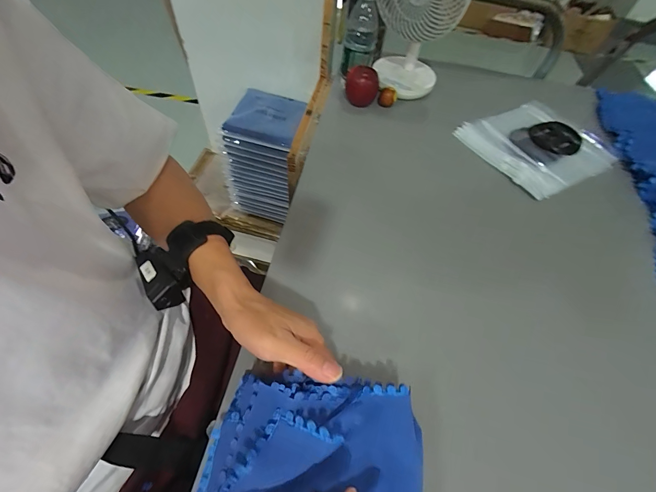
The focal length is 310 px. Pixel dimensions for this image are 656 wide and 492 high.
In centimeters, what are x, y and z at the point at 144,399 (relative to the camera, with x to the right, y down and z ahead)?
(-20.6, 17.2, 34.9)

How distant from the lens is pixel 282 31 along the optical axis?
24.03 inches

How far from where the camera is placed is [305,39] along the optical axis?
606 millimetres

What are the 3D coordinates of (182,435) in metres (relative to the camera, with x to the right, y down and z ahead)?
(-0.169, 0.219, 0.360)

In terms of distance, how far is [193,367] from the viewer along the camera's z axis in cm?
44.6

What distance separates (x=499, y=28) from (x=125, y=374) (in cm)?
291.8

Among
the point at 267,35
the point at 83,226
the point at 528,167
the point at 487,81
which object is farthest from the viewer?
the point at 487,81

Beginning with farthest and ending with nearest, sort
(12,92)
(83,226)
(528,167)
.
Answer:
1. (528,167)
2. (83,226)
3. (12,92)

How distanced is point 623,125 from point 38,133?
0.942m

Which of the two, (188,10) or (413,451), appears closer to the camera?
(413,451)

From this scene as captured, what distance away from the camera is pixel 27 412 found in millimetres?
240

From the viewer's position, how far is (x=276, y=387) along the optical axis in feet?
0.937

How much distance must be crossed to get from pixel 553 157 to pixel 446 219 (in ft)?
0.740

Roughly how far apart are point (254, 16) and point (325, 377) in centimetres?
68.4

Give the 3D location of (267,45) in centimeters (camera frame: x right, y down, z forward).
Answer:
(-12.4, -41.4, 64.2)

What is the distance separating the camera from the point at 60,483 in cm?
24.8

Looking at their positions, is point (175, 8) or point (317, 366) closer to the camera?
point (317, 366)

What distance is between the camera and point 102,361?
0.977 ft

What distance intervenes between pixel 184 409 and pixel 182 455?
0.050m

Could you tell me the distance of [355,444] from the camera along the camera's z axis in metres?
0.272

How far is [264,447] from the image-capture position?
0.262m

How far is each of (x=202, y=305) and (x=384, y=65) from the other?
587mm

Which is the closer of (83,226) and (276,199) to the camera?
(83,226)
